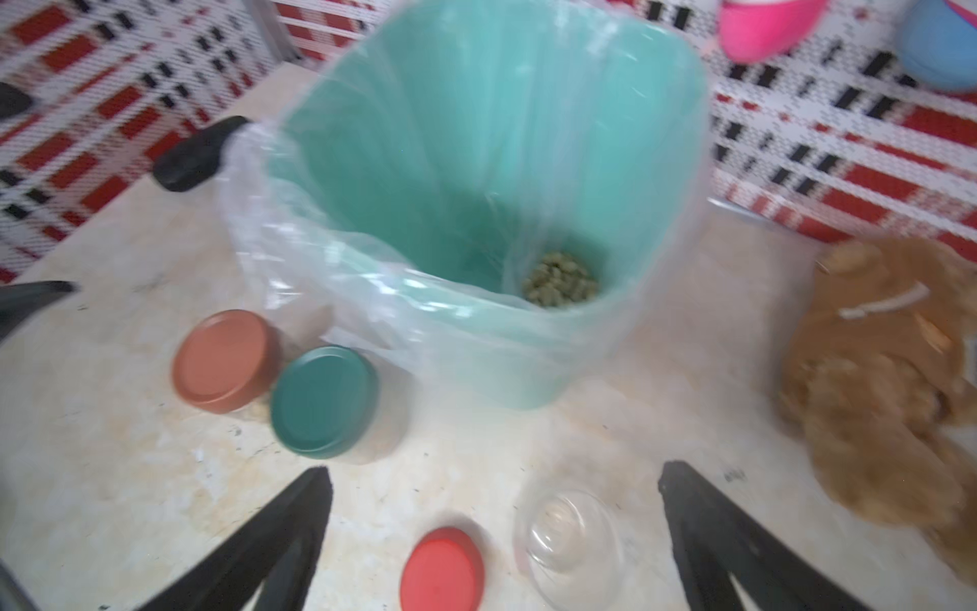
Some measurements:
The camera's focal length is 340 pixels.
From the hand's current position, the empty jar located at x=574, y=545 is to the right.
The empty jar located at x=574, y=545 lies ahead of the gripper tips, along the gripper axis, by 125 mm.
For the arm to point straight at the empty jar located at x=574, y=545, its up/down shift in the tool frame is 238 mm down.
